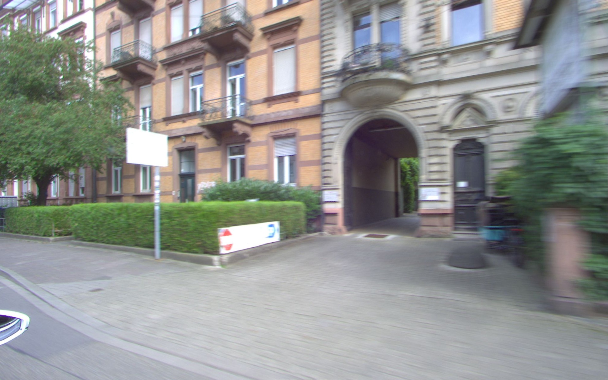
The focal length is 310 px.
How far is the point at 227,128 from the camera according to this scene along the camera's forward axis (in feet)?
45.7

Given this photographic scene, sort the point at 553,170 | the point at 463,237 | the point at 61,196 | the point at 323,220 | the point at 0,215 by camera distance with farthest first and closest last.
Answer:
the point at 61,196 > the point at 0,215 > the point at 323,220 > the point at 463,237 > the point at 553,170

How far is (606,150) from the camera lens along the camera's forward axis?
138 inches

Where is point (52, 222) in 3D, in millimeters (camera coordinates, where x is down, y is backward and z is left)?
(924, -11129, 9029)

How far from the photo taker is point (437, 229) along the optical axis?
9.84 metres

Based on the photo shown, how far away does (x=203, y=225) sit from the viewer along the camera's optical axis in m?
6.93

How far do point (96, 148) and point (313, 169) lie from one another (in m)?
8.70

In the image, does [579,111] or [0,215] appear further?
[0,215]

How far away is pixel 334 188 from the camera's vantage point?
37.8 feet

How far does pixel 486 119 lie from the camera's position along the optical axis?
31.4 ft

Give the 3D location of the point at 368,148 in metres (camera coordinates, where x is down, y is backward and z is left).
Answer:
(-2.42, -16.59, -3.41)

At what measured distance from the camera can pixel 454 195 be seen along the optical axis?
10119 mm

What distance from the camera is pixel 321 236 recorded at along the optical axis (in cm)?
1124

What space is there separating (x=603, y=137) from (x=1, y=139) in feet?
53.4

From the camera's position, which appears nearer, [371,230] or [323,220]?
[323,220]

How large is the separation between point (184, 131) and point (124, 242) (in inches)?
314

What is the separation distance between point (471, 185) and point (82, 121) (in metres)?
15.1

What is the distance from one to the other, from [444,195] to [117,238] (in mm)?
9942

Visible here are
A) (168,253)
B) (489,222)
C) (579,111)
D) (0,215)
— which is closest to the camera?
(579,111)

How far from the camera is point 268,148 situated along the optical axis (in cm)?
1308

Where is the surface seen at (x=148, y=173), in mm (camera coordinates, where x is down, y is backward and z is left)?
(-1170, -16945, 8478)

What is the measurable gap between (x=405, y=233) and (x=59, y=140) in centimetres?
1355

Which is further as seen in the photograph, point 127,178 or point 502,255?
point 127,178
